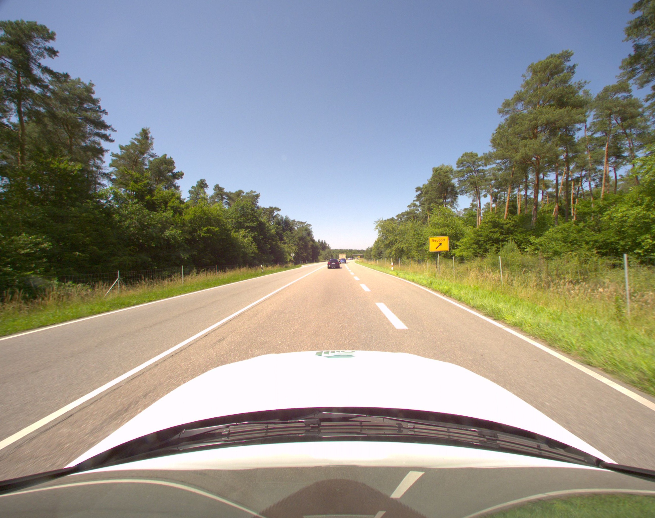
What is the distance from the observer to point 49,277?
42.8ft

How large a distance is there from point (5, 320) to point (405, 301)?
10.9 meters

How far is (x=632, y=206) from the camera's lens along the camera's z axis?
15.8 metres

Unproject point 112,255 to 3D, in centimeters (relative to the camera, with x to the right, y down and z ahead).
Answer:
(-1616, -14, 1800)

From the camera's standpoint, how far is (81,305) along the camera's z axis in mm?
8768

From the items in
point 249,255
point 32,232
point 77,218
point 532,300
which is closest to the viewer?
point 532,300

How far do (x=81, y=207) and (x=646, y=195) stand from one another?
3761cm

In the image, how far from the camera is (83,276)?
15.9m

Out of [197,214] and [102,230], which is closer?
[102,230]

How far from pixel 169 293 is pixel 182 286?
8.65ft

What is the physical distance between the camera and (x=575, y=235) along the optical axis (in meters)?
17.5

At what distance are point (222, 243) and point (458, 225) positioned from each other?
34930mm

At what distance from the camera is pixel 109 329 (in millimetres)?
5530

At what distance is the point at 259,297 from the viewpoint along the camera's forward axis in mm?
9834

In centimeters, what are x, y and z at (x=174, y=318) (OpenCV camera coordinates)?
(-415, 158, 644)

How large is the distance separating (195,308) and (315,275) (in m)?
14.2

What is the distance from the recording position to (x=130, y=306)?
8512mm

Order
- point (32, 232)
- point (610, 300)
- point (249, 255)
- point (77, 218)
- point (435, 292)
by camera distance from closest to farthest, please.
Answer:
point (610, 300) → point (435, 292) → point (32, 232) → point (77, 218) → point (249, 255)

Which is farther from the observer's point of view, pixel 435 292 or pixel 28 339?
pixel 435 292

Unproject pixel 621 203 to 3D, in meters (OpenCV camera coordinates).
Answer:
(19.05, -3.49, 16.14)

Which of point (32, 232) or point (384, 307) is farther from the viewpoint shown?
point (32, 232)

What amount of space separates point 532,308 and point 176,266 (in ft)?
91.2

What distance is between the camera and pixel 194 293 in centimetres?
1140
